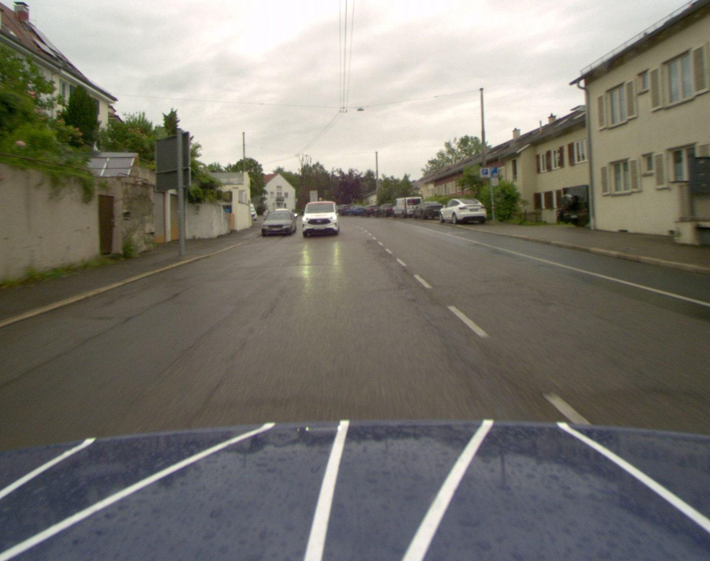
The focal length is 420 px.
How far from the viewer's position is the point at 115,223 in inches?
527

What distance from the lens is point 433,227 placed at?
1095 inches

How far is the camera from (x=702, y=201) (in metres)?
11.5

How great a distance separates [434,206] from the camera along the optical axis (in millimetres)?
33445

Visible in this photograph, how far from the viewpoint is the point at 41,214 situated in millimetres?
9924

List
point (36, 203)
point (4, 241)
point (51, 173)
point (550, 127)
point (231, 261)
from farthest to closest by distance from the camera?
point (550, 127) → point (231, 261) → point (51, 173) → point (36, 203) → point (4, 241)

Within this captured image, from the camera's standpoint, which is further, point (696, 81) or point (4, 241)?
point (696, 81)

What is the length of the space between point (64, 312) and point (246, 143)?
45.0m

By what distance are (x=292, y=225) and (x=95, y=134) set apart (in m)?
14.7

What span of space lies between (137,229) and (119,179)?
10.2ft

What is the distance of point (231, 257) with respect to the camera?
15.7 meters

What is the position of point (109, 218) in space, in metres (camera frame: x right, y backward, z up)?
(-7.80, -13.13, 2.00)

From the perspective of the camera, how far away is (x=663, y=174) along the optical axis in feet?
45.1

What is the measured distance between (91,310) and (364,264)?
6.99 metres

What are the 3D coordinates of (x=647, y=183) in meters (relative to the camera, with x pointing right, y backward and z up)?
(10.11, -14.56, 3.40)

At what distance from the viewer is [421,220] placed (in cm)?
3487

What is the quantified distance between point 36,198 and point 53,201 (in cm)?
60

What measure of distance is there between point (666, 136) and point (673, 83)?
1719 mm

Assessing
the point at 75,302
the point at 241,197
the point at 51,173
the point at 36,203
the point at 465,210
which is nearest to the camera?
the point at 75,302

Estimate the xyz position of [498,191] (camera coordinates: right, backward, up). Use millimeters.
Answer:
(9234, -26913, 5798)

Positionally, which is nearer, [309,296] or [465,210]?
[309,296]

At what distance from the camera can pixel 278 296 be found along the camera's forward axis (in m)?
8.37

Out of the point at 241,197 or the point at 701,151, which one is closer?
the point at 701,151
